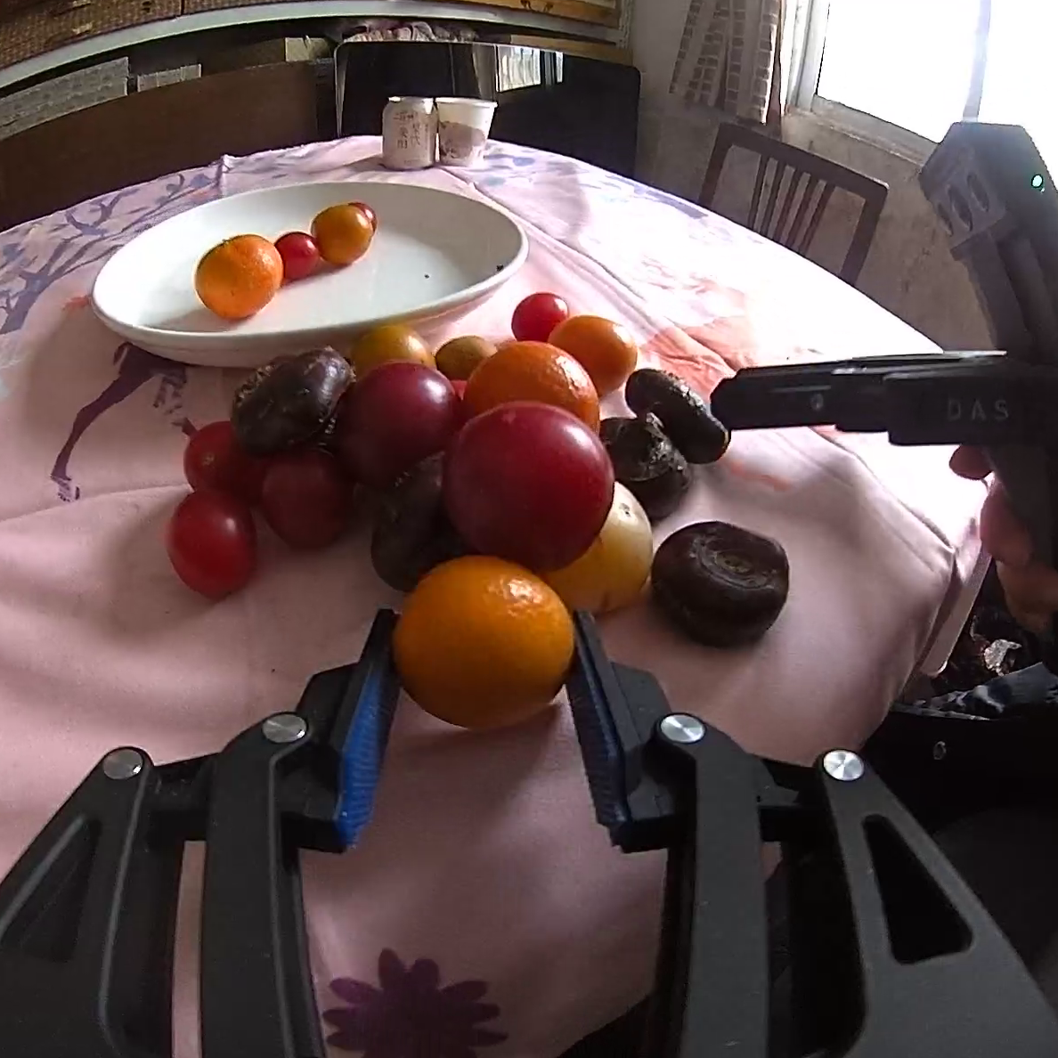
If the image were flipped horizontally, which would be further left, the paper cup @ (467, 119) or the dark wrinkled fruit @ (719, 578)? the dark wrinkled fruit
If a person described the orange @ (481, 634) as being to the left of the dark wrinkled fruit @ (719, 578) here, did they make an error? no
After applying np.flipud to the image, which would appear lower, the paper cup @ (467, 119) or the dark wrinkled fruit @ (719, 578)? the paper cup
Does reaching the dark wrinkled fruit @ (719, 578) with the camera take a longer move than reaching the paper cup @ (467, 119)? no
